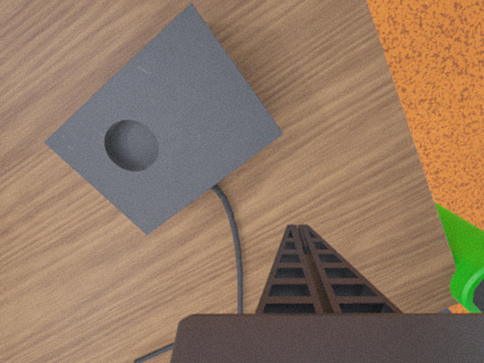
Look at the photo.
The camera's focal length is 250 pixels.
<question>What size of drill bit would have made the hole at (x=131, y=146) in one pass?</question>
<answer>4 cm</answer>
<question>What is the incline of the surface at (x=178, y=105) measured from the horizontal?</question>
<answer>0°</answer>
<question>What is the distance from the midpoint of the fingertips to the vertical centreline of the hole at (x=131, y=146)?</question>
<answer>11 cm</answer>
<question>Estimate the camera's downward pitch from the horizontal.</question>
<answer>68°</answer>
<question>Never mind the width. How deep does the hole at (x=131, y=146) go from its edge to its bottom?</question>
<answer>1 cm</answer>
